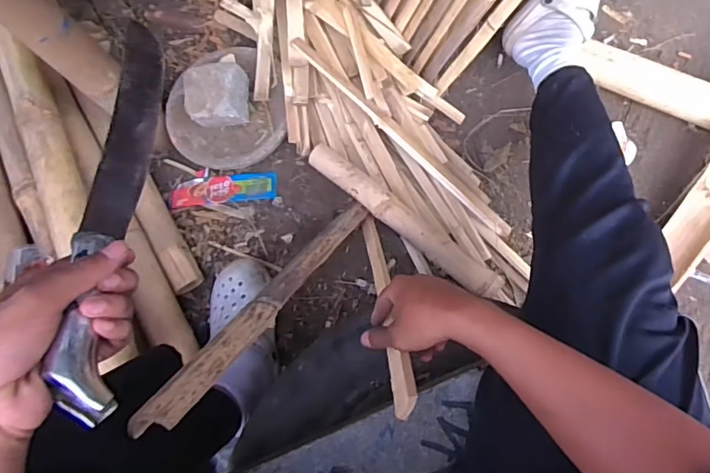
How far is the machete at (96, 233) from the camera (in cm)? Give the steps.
Edge pixels: (135, 22), (73, 419)
Actual size: about 33.4 cm
Size in the image = sqrt((135 - 73)^2 + (419 - 22)^2) = 402 px
Focal length: about 490 px
Depth = focal length * actual size / size in the image = 490 * 33.4 / 402 = 40.7 cm
